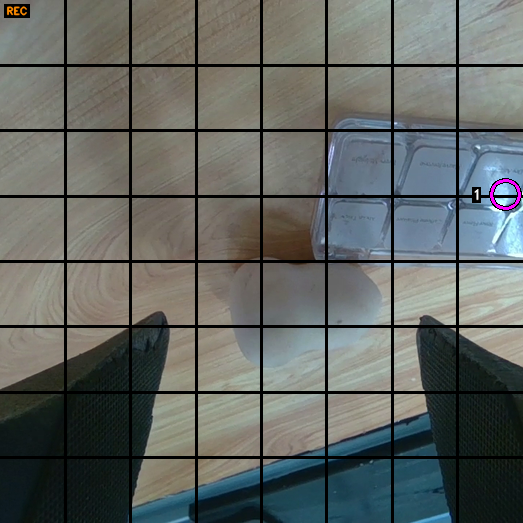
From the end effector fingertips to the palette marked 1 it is 8 centimetres.
